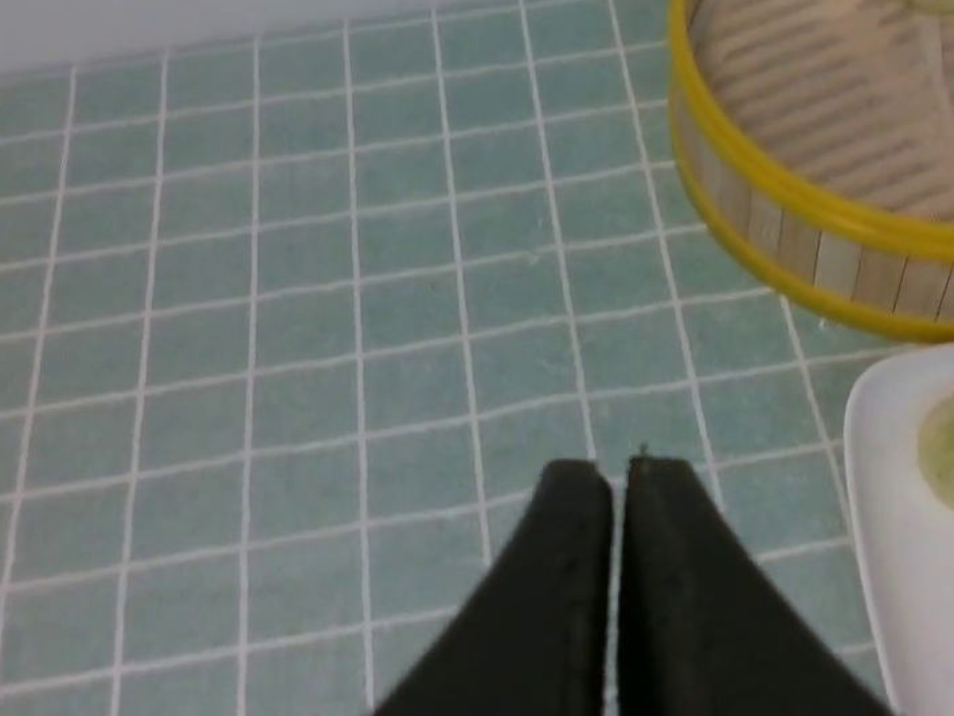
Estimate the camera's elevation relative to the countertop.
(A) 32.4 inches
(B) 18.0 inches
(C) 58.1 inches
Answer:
B
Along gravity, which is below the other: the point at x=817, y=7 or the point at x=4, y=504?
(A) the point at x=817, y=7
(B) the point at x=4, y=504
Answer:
B
